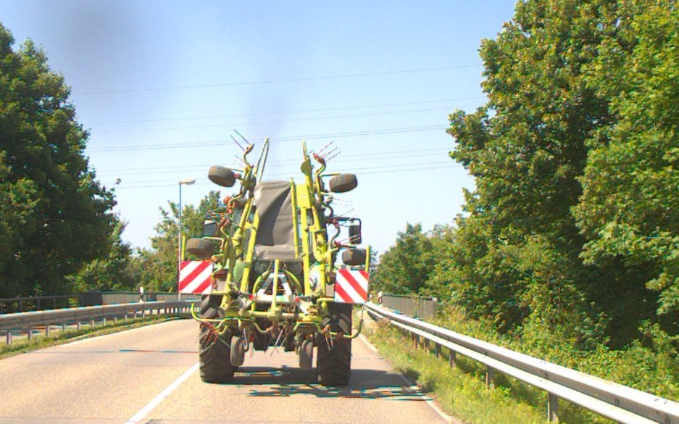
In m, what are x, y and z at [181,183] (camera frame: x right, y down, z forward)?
(-7.85, -1.36, 58.02)

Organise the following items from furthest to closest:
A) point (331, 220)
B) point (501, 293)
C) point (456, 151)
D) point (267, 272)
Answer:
1. point (501, 293)
2. point (456, 151)
3. point (331, 220)
4. point (267, 272)

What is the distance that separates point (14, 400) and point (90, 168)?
120ft

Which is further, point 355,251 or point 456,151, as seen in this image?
point 456,151

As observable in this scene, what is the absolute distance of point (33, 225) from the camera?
43.1 metres

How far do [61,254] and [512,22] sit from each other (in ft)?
89.4

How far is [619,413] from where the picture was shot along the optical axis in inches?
380

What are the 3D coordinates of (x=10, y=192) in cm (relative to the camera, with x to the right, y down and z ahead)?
(-1158, -65, 4090)

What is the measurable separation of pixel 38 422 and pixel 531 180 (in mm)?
19210

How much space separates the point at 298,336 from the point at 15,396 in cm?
431

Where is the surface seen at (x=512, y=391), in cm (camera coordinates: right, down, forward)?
(240, 237, 1617)

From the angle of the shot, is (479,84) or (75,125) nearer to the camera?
(479,84)

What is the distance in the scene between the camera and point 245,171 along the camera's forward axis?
16.1m

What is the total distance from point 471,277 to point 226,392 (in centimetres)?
2157

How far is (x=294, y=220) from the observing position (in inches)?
595

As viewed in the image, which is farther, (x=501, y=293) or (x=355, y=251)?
(x=501, y=293)

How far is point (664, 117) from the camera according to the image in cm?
1948

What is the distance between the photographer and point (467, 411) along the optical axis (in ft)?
45.3

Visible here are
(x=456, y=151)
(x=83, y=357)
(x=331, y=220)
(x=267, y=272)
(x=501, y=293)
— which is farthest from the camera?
(x=501, y=293)

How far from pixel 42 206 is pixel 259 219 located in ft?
104

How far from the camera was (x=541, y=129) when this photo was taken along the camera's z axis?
25.7 m

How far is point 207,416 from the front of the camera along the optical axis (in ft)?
43.8

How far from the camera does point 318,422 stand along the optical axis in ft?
42.3
